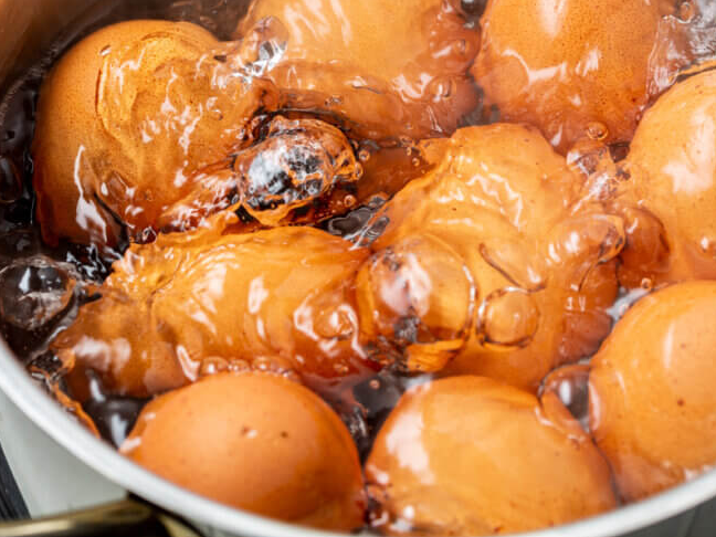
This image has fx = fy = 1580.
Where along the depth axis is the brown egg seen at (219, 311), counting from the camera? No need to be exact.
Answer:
27 cm
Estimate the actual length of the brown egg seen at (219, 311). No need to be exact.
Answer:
5 cm
